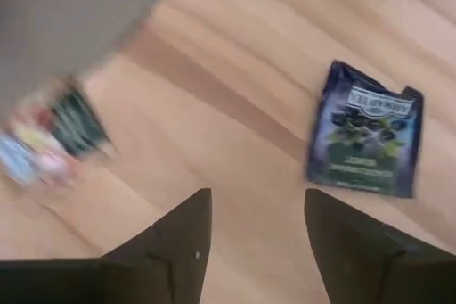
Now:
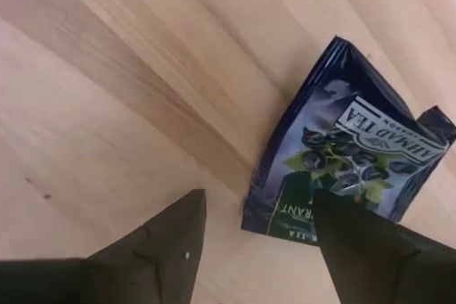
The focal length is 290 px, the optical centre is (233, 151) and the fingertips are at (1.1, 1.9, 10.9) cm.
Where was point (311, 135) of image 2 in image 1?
[335, 116]
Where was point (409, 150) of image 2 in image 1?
[394, 109]
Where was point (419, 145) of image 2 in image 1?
[397, 104]
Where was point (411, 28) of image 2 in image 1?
[383, 49]
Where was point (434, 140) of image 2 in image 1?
[403, 98]
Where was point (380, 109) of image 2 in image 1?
[366, 89]
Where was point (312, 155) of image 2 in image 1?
[340, 130]
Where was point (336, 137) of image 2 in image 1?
[351, 114]
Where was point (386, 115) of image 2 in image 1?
[371, 91]
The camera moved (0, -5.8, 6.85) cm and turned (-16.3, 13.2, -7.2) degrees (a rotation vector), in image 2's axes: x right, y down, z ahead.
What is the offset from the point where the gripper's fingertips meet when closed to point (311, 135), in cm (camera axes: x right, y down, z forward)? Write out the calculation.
In image 1: (335, 116)
Lens distortion: small
Corrected for the turn = (335, 116) rotated by (16.3, -13.2, 7.2) degrees = (277, 41)
Disparity in y = 41 − 135 = -94 px
Pixels from centre = 41 − 151 = -110 px
Depth = (focal length × move down − pixels from centre × move ahead) / disparity = (290 × (-5.8) − (-110) × 6.85) / (-94) = (-1682 − (-753.5)) / (-94) = -928.5 / (-94) = 9.9 cm
Right of the camera = (x − centre x) × depth / focal length = (311 − 233) × 9.9 / 290 = 2.7 cm
Down from the camera = (y − centre y) × depth / focal length = (135 − 151) × 9.9 / 290 = -0.5 cm
Offset = (right, down, depth) − fingertips = (2.7, -0.5, 9.9) − (1.1, 1.9, 10.9) = (1.6, -2.4, -1.0) cm
Is that point where the fingertips would close? no
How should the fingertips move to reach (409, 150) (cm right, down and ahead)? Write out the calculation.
In image 1: (394, 109)
Lens distortion: small
Corrected for the turn = (394, 109) rotated by (16.3, -13.2, 7.2) degrees = (332, 44)
Disparity in y = 44 − 150 = -106 px
Pixels from centre = 44 − 151 = -107 px
Depth = (focal length × move down − pixels from centre × move ahead) / disparity = (290 × (-5.8) − (-107) × 6.85) / (-106) = (-1682 − (-732.95)) / (-106) = -949.05 / (-106) = 9.0 cm
Right of the camera = (x − centre x) × depth / focal length = (409 − 233) × 9.0 / 290 = 5.5 cm
Down from the camera = (y − centre y) × depth / focal length = (150 − 151) × 9.0 / 290 = 0.0 cm
Offset = (right, down, depth) − fingertips = (5.5, 0.0, 9.0) − (1.1, 1.9, 10.9) = (4.4, -1.9, -1.9) cm
Is that point where the fingertips would close? no
